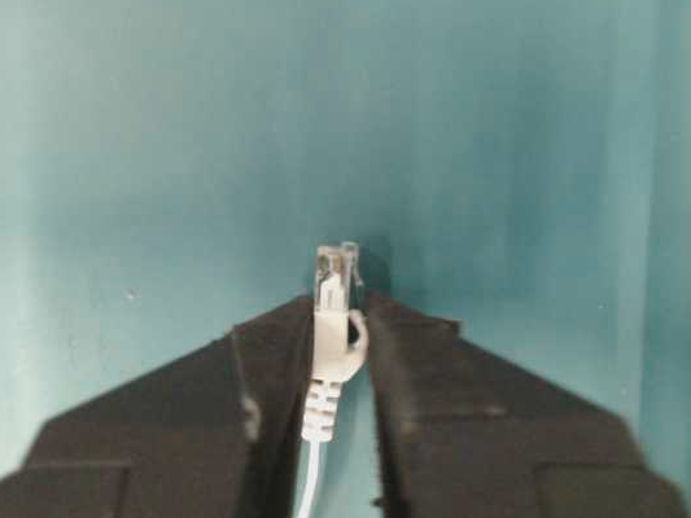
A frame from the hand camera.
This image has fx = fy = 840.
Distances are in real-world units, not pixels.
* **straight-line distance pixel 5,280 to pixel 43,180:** 2.3 cm.
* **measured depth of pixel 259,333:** 12.1 cm.
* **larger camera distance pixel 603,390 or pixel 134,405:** Pixel 603,390.
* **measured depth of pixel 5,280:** 17.5 cm.
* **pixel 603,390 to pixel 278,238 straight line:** 7.2 cm.
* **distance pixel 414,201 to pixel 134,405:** 9.1 cm.
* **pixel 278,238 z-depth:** 17.0 cm.
